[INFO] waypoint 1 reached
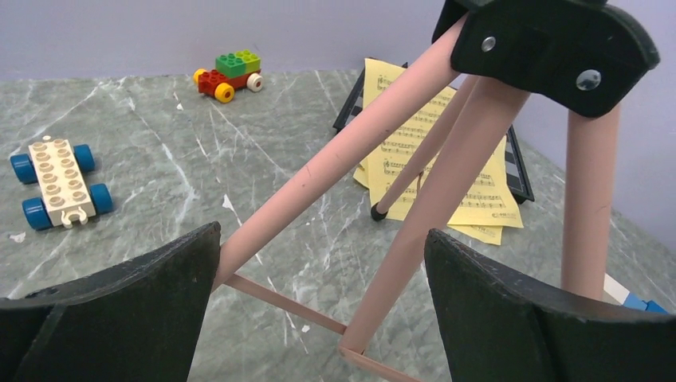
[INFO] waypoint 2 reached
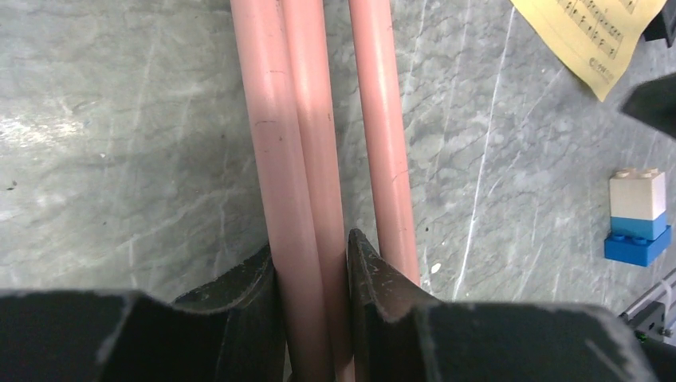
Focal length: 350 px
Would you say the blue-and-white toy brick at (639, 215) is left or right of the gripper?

right

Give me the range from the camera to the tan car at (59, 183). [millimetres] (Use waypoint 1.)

309

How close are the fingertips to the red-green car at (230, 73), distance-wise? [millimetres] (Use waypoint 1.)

441

